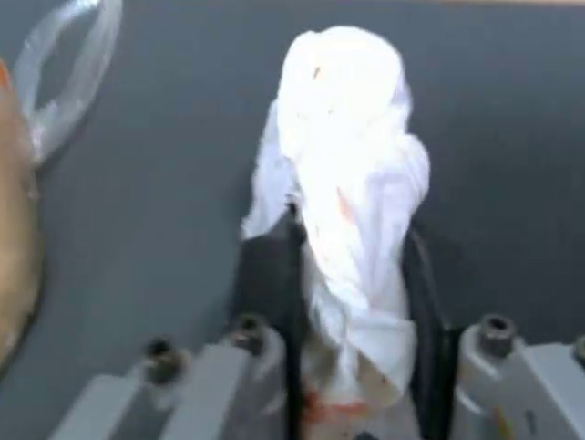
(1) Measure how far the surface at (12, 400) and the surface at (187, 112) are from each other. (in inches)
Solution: around 3.7 inches
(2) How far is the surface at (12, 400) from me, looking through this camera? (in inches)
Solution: around 4.8 inches
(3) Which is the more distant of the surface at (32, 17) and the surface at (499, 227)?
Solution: the surface at (32, 17)
